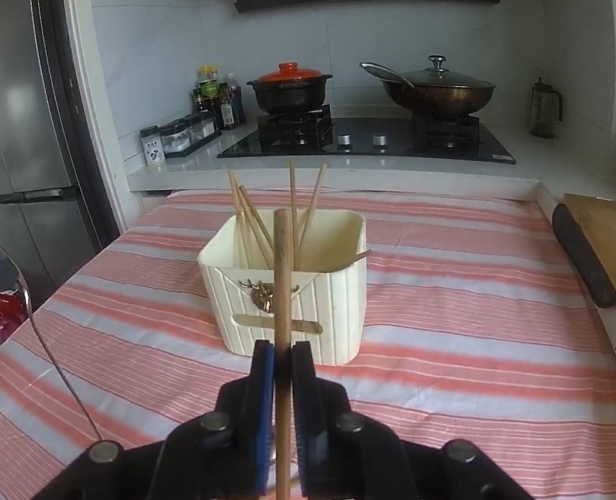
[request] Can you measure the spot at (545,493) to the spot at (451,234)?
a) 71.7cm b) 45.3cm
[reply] b
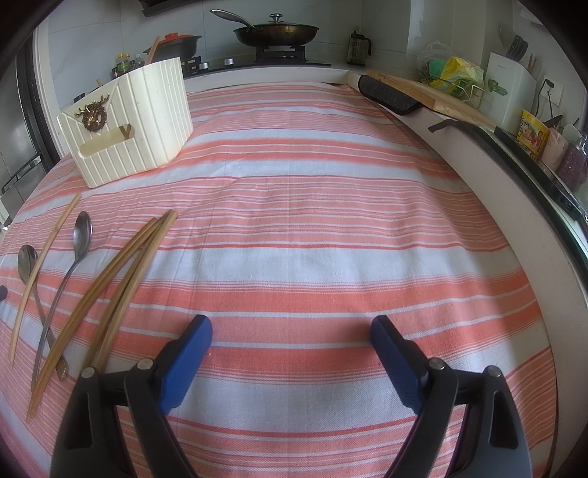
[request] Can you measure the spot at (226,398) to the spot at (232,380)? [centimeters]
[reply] 1.0cm
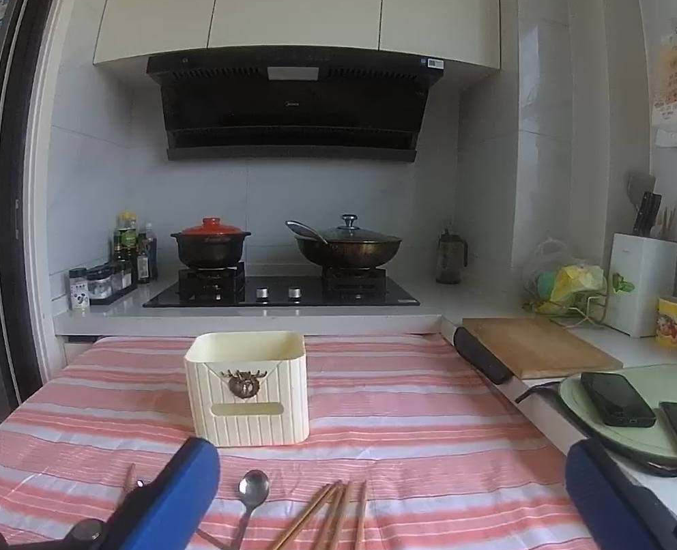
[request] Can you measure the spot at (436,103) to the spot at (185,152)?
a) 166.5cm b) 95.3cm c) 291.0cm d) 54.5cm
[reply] b
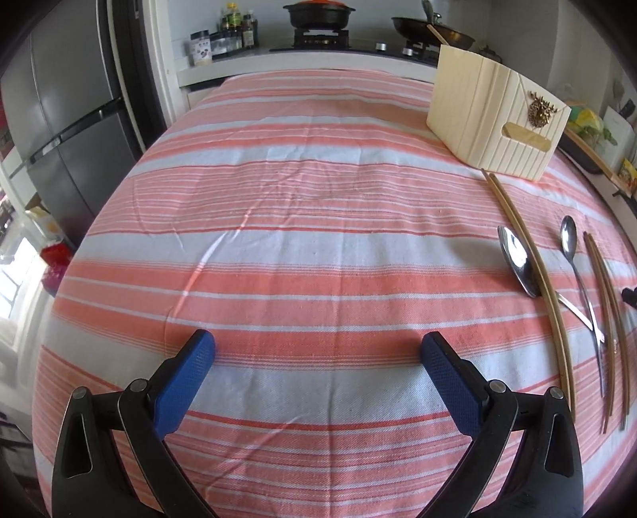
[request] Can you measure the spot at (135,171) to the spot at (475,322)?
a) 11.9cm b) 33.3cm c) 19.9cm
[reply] b
